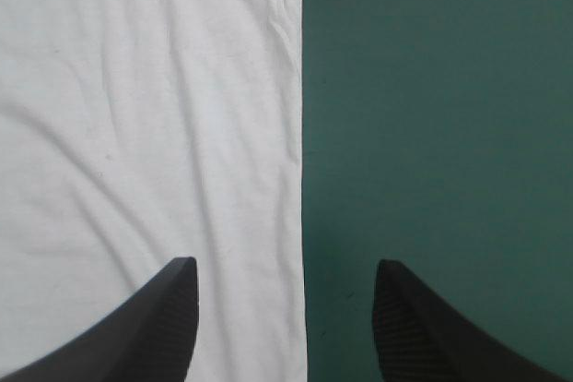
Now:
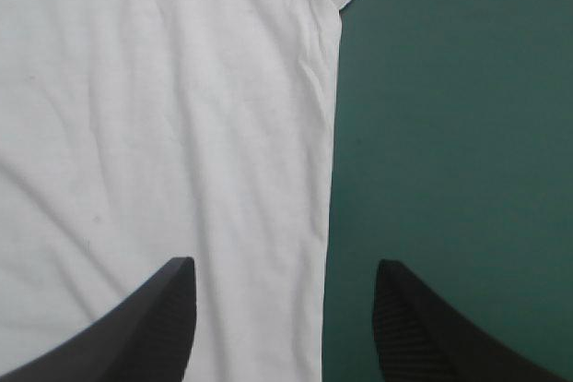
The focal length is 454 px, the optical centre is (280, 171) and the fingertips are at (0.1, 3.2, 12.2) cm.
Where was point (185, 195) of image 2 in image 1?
[182, 135]
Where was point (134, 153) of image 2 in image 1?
[139, 104]
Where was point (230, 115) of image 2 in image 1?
[216, 69]
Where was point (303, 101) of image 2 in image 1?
[275, 52]
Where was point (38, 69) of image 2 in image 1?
[61, 44]
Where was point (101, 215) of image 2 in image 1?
[112, 153]
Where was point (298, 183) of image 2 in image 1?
[275, 119]
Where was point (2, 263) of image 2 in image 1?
[29, 199]
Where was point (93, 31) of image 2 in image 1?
[105, 13]
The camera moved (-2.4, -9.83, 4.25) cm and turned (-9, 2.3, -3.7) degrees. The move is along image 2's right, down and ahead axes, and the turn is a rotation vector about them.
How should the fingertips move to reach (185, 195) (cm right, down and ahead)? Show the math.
Match in image 1: (182, 135)
Lens distortion: small
With the camera's turn undone = (182, 135) rotated by (9, -2.3, 3.7) degrees = (165, 54)
Shift in y = 54 - 195 = -141 px
Pixels from centre = 54 - 171 = -117 px
Depth = (focal length × move down - pixels from centre × move ahead) / shift = (454 × (-9.83) - (-117) × 4.25) / (-141) = (-4462.82 - (-497.25)) / (-141) = -3965.57 / (-141) = 28.1 cm
Right of the camera = (x - centre x) × depth / focal length = (185 - 280) × 28.1 / 454 = -5.9 cm
Down from the camera = (y - centre y) × depth / focal length = (195 - 171) × 28.1 / 454 = 1.5 cm
Offset = (right, down, depth) - fingertips = (-5.9, 1.5, 28.1) - (0.1, 3.2, 12.2) = (-6.0, -1.7, 15.9) cm
Would the fingertips close on that exact spot? no
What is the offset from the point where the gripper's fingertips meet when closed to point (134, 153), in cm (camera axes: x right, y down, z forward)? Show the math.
Match in image 1: (139, 104)
Lens distortion: small
With the camera's turn undone = (139, 104) rotated by (9, -2.3, 3.7) degrees = (120, 17)
Shift in y = 17 - 153 = -136 px
Pixels from centre = 17 - 171 = -154 px
Depth = (focal length × move down - pixels from centre × move ahead) / shift = (454 × (-9.83) - (-154) × 4.25) / (-136) = (-4462.82 - (-654.5)) / (-136) = -3808.32 / (-136) = 28.0 cm
Right of the camera = (x - centre x) × depth / focal length = (134 - 280) × 28.0 / 454 = -9.0 cm
Down from the camera = (y - centre y) × depth / focal length = (153 - 171) × 28.0 / 454 = -1.1 cm
Offset = (right, down, depth) - fingertips = (-9.0, -1.1, 28.0) - (0.1, 3.2, 12.2) = (-9.1, -4.3, 15.8) cm
Would the fingertips close on that exact spot? no
